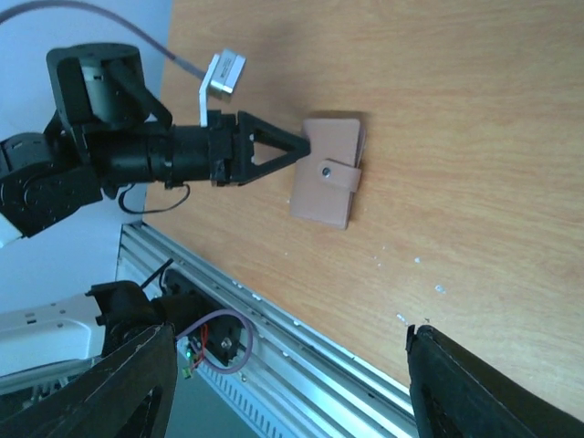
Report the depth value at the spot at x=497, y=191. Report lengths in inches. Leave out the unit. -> 10.6
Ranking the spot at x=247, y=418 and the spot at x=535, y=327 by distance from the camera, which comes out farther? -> spot at x=247, y=418
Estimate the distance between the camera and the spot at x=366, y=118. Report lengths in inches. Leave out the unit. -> 13.7
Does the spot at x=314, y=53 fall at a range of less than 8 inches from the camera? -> nope
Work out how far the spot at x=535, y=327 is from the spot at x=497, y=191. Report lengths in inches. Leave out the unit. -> 4.0
